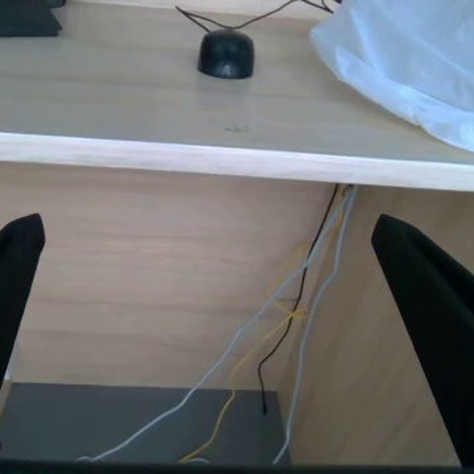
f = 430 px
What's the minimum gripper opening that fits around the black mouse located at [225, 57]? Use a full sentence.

The black mouse located at [225, 57] has a width of 4.9 cm.

